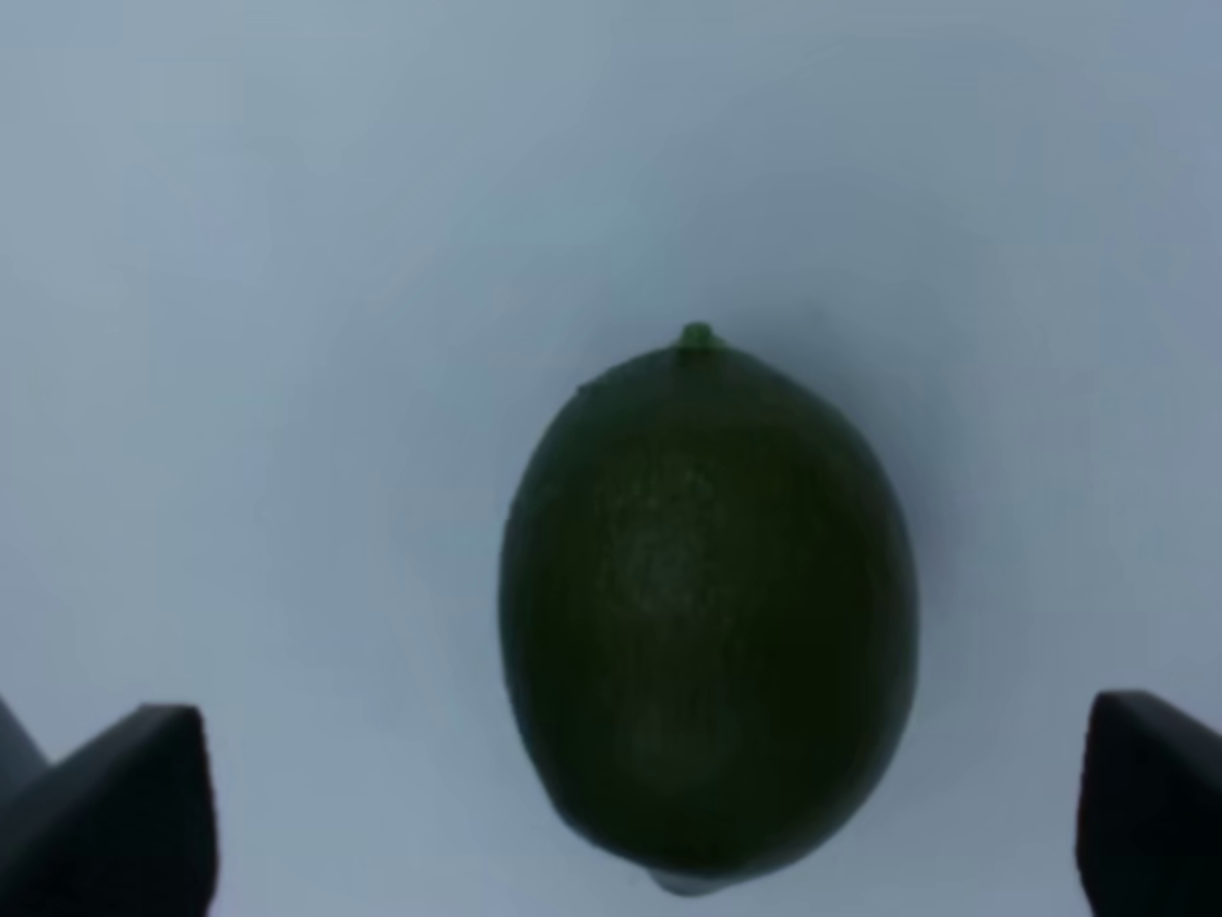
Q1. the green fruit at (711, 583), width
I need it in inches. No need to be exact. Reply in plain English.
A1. Edge to edge, the green fruit at (711, 583) spans 2 inches.

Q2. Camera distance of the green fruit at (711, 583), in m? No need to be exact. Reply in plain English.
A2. The camera sees the green fruit at (711, 583) at a depth of 0.14 meters.

